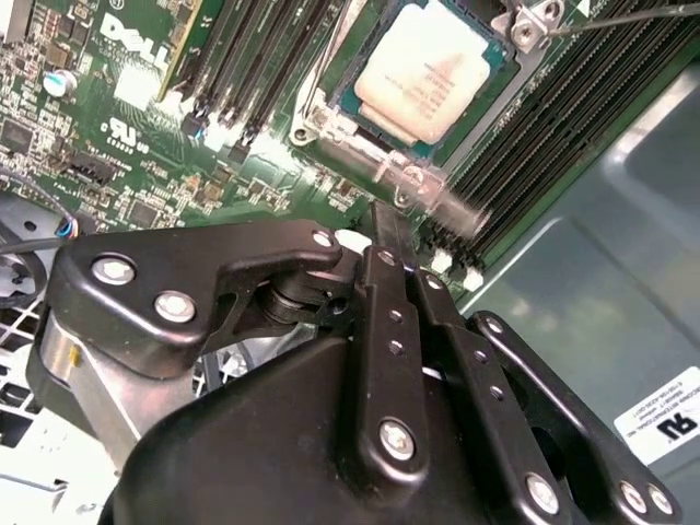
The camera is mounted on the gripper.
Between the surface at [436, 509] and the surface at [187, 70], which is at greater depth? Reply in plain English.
That's the surface at [187, 70].
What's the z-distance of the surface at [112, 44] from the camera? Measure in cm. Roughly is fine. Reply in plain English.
Maybe 17 cm.
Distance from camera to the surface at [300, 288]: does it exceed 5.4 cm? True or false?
True
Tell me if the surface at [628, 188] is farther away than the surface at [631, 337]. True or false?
True
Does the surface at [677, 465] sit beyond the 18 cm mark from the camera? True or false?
False
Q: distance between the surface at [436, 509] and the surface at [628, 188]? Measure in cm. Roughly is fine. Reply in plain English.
Roughly 17 cm.
